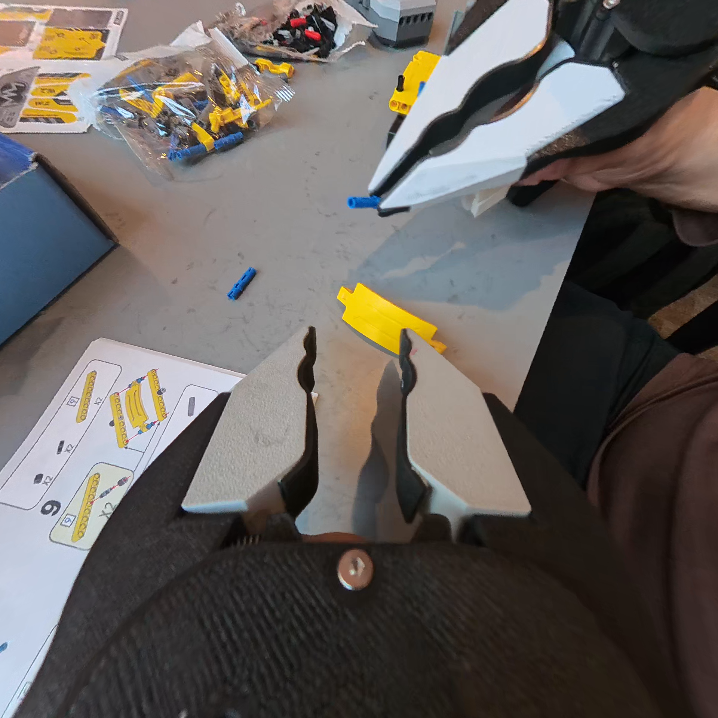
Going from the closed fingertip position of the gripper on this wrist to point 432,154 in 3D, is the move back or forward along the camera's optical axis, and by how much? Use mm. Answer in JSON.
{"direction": "back", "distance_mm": 19}

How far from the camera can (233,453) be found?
74 mm

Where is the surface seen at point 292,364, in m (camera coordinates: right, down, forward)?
(-0.023, 0.002, 0.105)

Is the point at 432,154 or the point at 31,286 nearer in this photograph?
the point at 432,154

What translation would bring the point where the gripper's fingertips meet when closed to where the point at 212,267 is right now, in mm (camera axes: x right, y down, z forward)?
(-92, -43, 39)

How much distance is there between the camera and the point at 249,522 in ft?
0.21

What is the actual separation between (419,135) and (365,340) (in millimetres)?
102

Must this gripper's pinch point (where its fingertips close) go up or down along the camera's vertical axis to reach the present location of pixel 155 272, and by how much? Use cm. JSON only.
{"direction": "up", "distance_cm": 3.9}

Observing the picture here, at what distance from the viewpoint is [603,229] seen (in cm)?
64.6

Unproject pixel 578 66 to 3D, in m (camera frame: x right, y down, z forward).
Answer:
(0.088, -0.117, 0.121)

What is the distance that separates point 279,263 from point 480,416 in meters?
0.16

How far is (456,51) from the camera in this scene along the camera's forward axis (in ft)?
0.43

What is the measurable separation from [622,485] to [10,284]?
15.62 inches

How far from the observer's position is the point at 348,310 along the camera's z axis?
179mm

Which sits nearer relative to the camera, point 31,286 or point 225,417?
point 225,417

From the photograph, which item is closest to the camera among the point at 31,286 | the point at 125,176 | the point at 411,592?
the point at 411,592

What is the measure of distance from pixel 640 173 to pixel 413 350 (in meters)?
0.20

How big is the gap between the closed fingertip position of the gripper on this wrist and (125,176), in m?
0.21

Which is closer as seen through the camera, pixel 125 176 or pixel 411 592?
pixel 411 592

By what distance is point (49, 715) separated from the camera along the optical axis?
0.04 meters

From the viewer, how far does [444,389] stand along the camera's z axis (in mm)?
94

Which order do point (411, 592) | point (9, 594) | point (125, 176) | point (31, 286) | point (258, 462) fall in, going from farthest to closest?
point (125, 176)
point (31, 286)
point (9, 594)
point (258, 462)
point (411, 592)

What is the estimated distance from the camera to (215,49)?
239 mm

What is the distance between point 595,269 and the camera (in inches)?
25.96

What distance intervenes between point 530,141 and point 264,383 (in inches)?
5.64

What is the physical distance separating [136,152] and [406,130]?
0.19m

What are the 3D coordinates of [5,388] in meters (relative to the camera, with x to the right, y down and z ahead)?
(-0.180, 0.015, 0.154)
